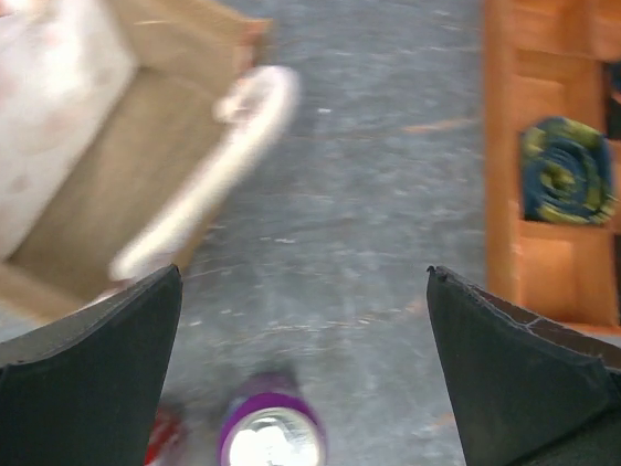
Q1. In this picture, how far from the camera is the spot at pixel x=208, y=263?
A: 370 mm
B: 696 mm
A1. A

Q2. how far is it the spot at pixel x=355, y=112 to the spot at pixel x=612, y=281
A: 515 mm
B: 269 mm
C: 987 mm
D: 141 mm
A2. B

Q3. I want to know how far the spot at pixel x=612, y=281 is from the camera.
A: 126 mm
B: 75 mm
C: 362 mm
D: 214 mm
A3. C

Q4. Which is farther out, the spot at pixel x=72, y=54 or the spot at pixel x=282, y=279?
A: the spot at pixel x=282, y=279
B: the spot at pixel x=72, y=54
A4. A

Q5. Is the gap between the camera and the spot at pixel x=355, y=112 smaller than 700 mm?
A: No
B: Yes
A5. B

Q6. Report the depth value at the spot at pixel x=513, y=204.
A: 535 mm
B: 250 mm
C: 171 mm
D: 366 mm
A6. D

